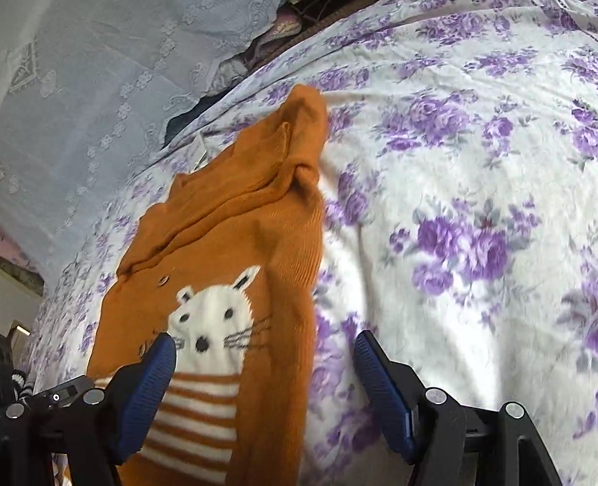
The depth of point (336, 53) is 30.8 centimetres.
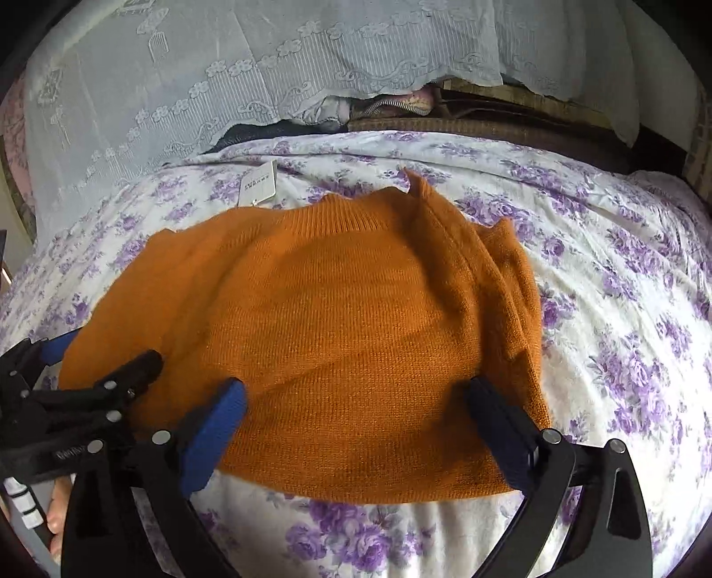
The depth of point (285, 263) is 16.4 centimetres.
